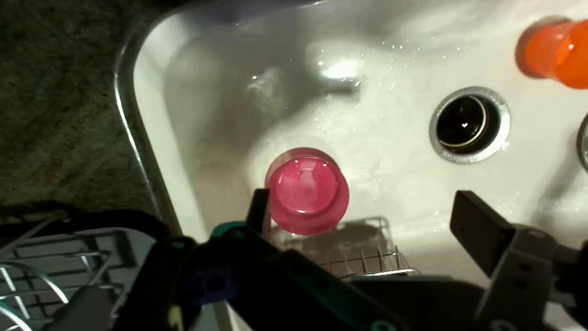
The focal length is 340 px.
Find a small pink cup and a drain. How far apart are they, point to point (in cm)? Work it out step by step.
Small pink cup: at (305, 179), depth ≈ 51.0 cm
Drain: at (470, 121), depth ≈ 48.6 cm
Difference in the image plane ≈ 25.3 cm
Depth difference = 51.0 − 48.6 = 2.4 cm
Total distance = √(difference in the image plane² + depth difference²) = √(25.3² + 2.4²) = 25.4 cm
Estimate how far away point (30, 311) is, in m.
0.320
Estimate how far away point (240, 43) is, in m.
0.451
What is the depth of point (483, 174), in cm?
50.6
